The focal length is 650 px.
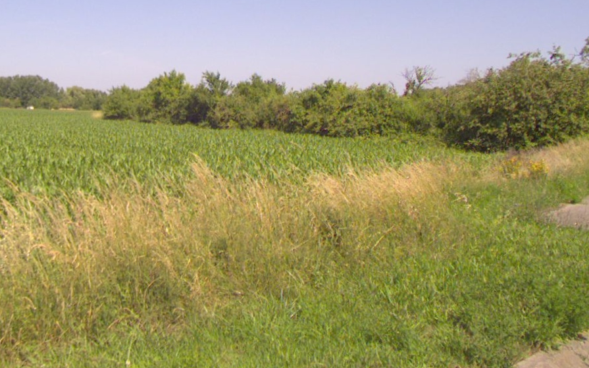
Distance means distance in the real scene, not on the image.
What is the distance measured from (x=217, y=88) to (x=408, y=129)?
28253 millimetres

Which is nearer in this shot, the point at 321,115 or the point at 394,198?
the point at 394,198

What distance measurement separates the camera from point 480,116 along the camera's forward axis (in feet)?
160

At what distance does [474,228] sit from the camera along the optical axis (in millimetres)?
8151

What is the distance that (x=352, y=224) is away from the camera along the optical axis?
7067mm

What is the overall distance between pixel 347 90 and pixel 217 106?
18.9m

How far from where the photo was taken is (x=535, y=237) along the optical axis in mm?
7808

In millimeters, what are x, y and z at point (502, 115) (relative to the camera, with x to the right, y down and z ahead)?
(13653, -4568, 47788)

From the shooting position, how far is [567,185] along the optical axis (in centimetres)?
1580

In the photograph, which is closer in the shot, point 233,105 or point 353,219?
point 353,219

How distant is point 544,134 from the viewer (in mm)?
45802

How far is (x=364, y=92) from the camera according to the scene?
60601 mm

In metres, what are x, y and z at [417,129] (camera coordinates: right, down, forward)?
(9.62, -4.34, 55.85)

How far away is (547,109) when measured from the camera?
4517cm

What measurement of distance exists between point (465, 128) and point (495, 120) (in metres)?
5.08

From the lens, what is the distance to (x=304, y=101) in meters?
65.6

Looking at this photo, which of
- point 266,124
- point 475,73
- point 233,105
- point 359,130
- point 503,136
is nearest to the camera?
point 503,136

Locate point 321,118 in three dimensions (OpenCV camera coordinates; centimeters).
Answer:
(225, -578, 6054)

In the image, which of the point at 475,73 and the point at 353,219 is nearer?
the point at 353,219

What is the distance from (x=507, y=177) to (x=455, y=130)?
39.9 meters

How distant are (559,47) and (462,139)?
28.2ft

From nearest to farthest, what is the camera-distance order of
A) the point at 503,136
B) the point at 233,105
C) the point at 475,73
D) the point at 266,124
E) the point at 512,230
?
the point at 512,230, the point at 503,136, the point at 475,73, the point at 266,124, the point at 233,105

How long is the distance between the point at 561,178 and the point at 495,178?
2933mm
